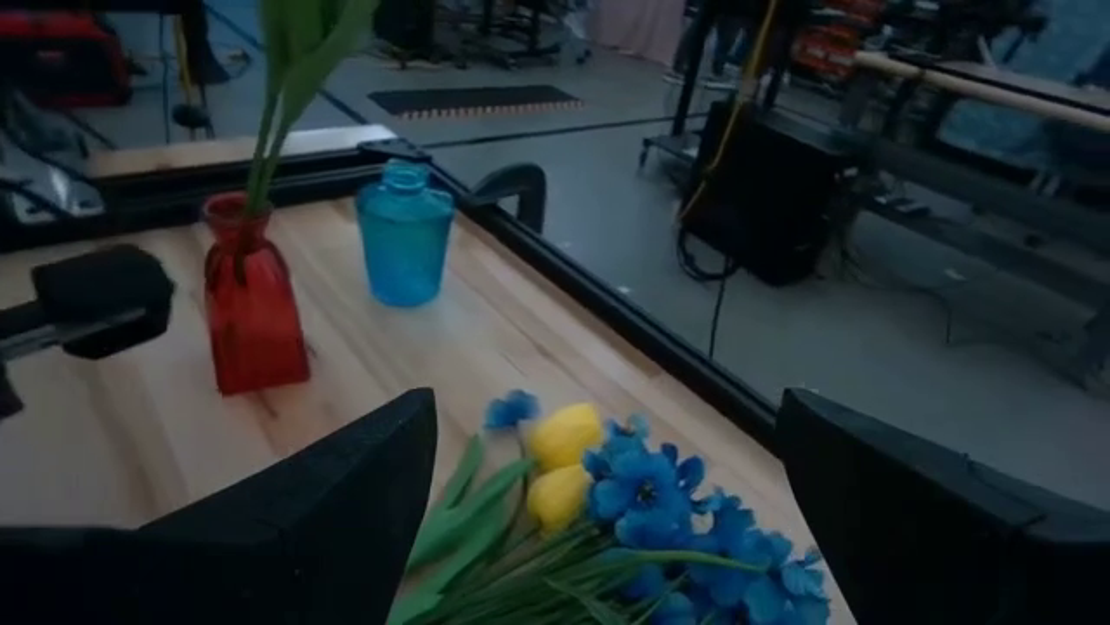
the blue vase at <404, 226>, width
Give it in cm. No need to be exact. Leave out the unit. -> 6
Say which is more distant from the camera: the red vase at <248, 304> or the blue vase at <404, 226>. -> blue vase
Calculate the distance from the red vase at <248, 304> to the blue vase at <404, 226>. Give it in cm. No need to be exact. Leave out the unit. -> 11
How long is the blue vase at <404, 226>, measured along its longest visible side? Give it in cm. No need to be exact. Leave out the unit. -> 11
